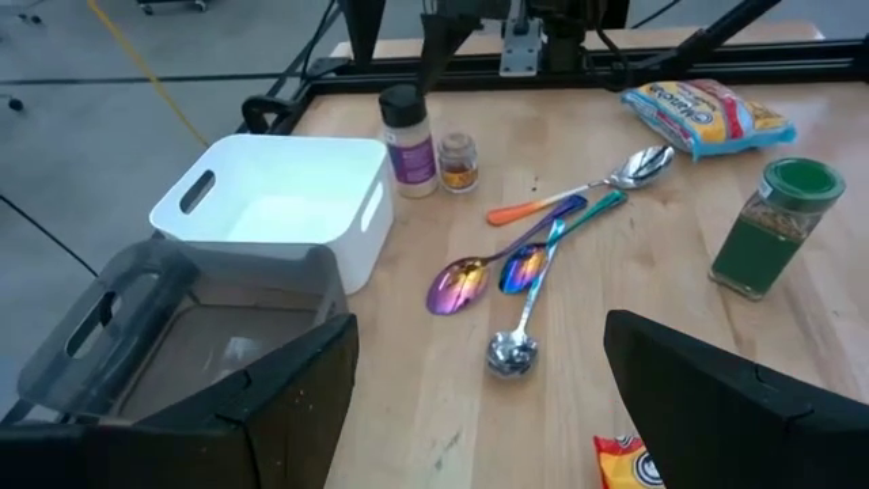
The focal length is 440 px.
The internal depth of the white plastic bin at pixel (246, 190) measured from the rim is 7.7 centimetres.
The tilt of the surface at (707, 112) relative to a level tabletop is 3 degrees.
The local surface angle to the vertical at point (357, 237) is 5 degrees.
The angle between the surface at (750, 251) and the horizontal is 90 degrees.
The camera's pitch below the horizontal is 47 degrees.
